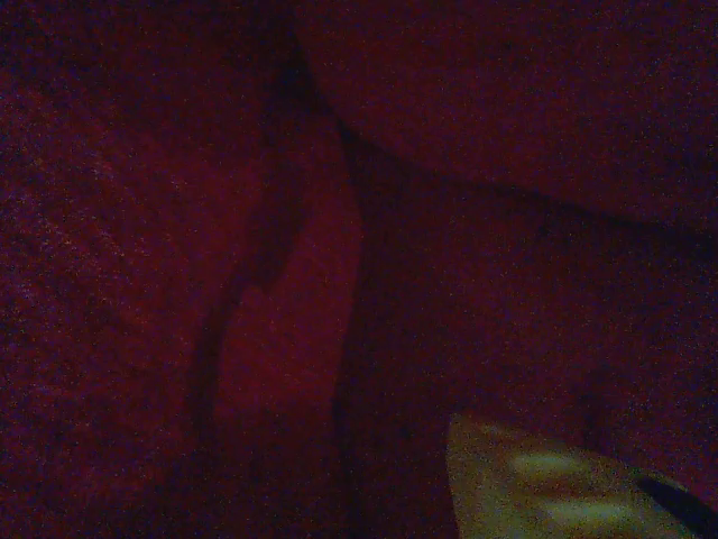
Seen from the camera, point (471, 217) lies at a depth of 4.1 inches.
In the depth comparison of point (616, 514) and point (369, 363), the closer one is point (616, 514).
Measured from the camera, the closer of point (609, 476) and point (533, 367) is point (609, 476).
